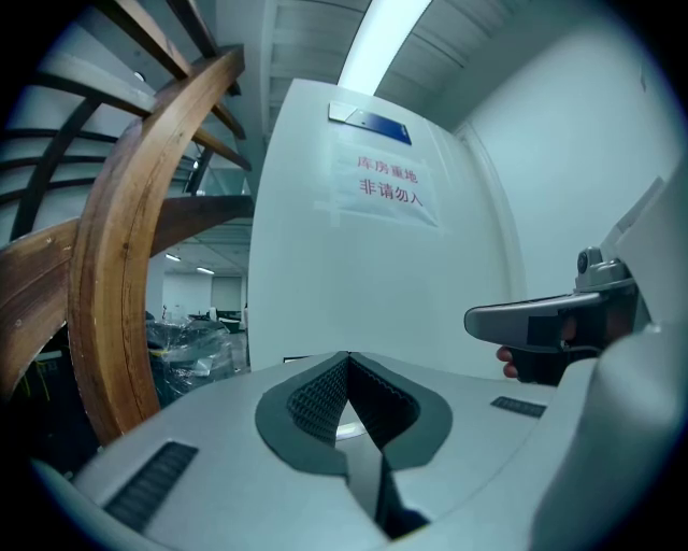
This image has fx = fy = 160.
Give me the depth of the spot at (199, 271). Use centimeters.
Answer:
226.7 centimeters.
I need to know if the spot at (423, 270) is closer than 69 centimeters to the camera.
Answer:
Yes.
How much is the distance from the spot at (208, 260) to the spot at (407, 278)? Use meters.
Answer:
3.066 meters.
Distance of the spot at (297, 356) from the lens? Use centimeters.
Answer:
24.9 centimeters.
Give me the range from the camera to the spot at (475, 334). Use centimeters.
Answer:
10.3 centimeters.
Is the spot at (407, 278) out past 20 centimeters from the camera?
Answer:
Yes.
